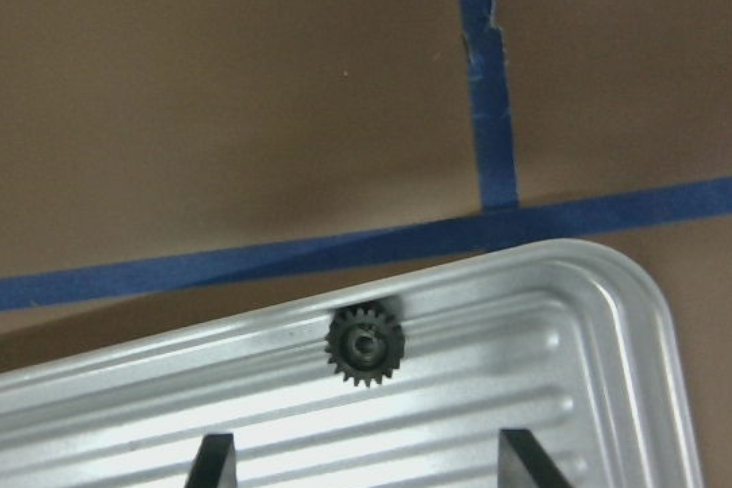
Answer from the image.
So how far away from us is the gear at (365,337) in this picture (m)? A rough figure will do. Leave out the unit.

0.17

To point the jaws dead-on at the gear at (365,337), how much should they move horizontally and vertically in the gripper frame (m)? A rough figure will do.

0.00 right, then 0.03 up

